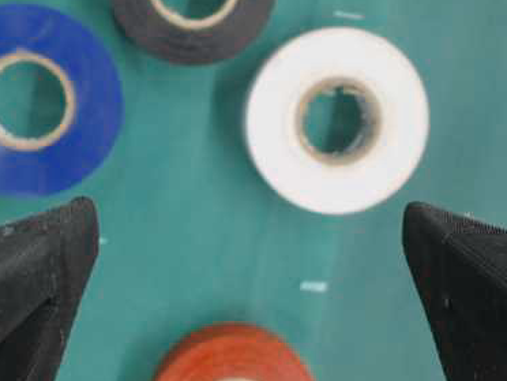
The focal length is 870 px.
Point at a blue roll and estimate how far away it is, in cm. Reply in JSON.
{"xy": [3, 36], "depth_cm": 34.1}
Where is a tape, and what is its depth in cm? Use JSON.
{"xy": [218, 357], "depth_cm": 37.1}
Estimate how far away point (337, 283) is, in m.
0.398
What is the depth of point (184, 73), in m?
0.372
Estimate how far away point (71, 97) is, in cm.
34.8
